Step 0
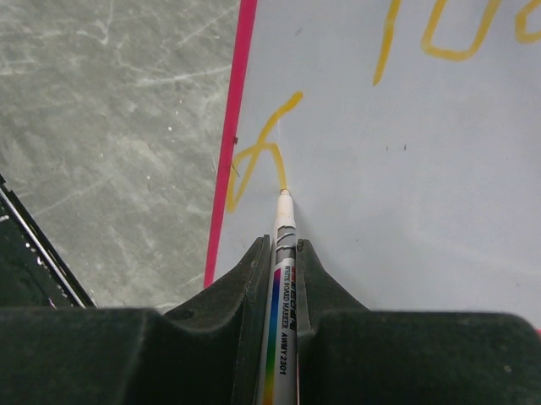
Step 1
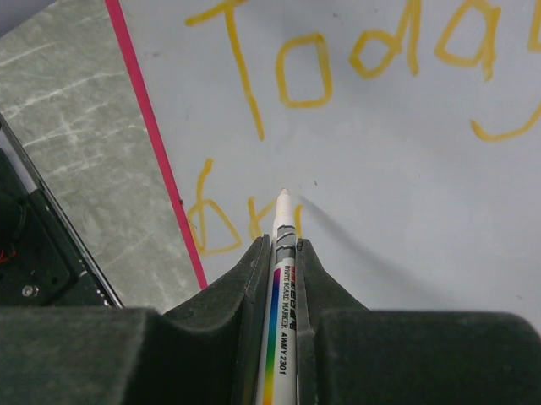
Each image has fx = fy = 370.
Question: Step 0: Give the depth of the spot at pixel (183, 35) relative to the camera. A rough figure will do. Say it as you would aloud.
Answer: Three hundred twenty-seven millimetres

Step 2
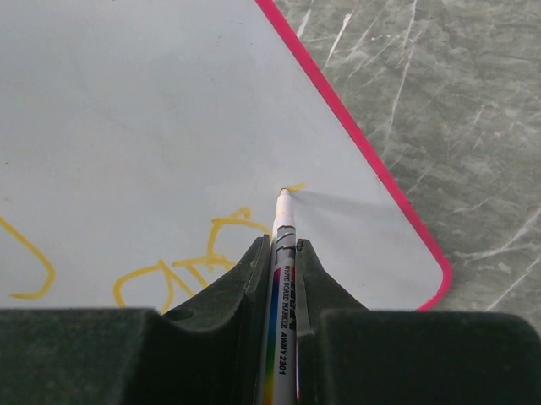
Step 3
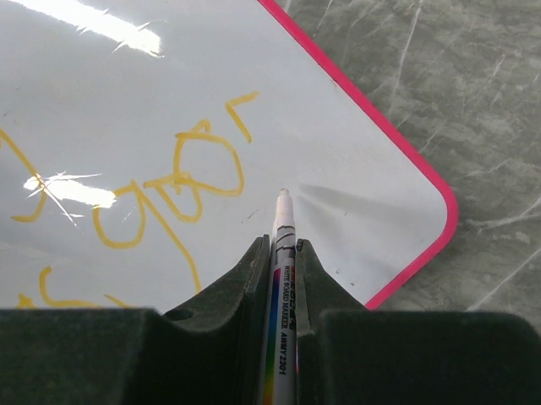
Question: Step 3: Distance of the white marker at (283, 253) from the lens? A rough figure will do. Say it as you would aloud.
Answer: One hundred twenty-seven millimetres

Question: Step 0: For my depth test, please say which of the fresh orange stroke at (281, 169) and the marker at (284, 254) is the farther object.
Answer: The fresh orange stroke

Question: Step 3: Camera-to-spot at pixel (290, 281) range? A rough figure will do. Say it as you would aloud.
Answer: One hundred eleven millimetres

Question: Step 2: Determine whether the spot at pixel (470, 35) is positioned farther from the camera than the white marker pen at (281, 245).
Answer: Yep

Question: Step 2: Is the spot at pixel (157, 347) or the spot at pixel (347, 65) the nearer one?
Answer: The spot at pixel (157, 347)

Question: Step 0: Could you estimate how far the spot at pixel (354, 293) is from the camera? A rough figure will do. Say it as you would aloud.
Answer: Two hundred forty-five millimetres

